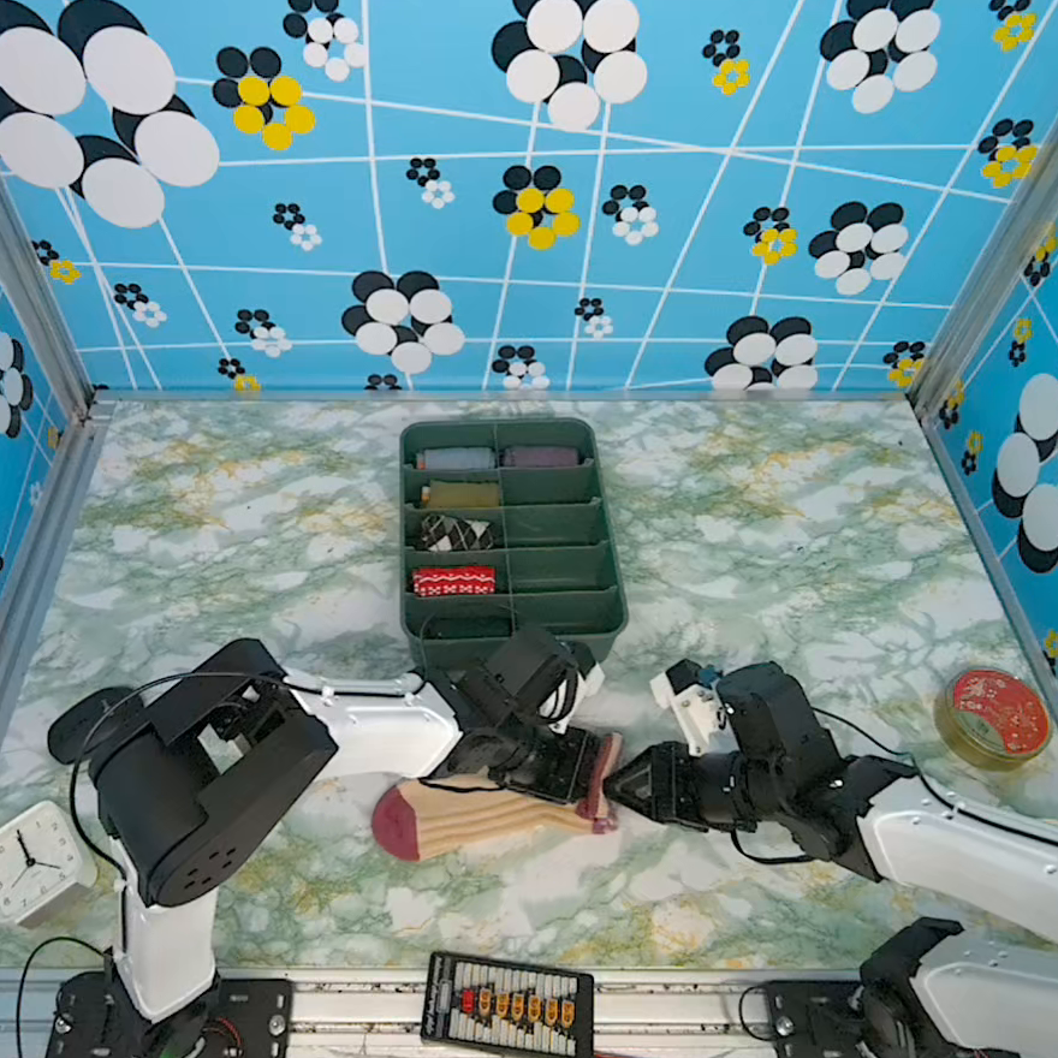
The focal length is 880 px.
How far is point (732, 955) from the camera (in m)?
0.792
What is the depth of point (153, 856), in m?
0.473
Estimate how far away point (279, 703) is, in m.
0.531
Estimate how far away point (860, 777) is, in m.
0.655
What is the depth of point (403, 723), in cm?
60.5
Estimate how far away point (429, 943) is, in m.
0.800
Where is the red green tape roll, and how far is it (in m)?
(1000, 711), 0.895 m
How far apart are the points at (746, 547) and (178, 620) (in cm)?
67.5
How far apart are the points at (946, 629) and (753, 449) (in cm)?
31.3
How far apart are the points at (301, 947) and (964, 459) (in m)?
1.013
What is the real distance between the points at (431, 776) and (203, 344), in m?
0.737
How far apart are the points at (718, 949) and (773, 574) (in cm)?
42.1
